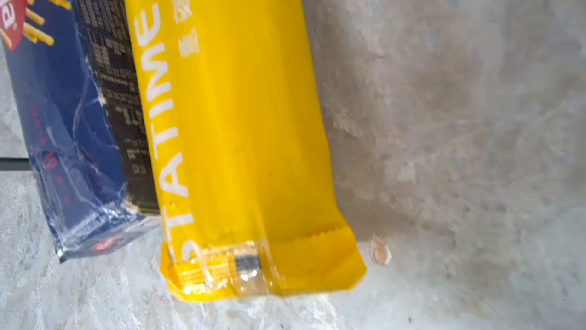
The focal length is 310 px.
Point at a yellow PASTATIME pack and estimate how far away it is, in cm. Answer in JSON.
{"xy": [235, 103], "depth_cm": 10.7}
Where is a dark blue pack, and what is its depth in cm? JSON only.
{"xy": [63, 80], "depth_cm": 13.7}
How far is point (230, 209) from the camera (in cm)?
10.6
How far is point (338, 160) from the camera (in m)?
0.135
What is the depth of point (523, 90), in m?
0.104
